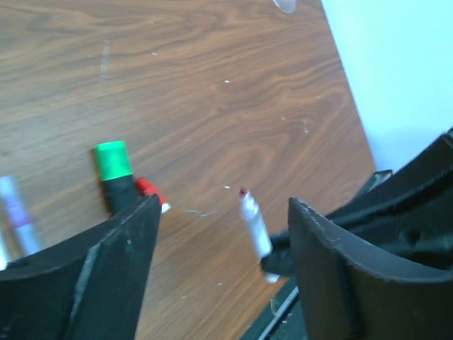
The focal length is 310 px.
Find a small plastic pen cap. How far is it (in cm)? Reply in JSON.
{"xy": [114, 165], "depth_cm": 27.0}
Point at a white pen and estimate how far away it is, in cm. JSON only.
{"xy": [249, 209], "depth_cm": 15.4}
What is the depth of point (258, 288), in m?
0.390
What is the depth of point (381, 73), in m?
0.685
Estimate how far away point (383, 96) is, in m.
0.699
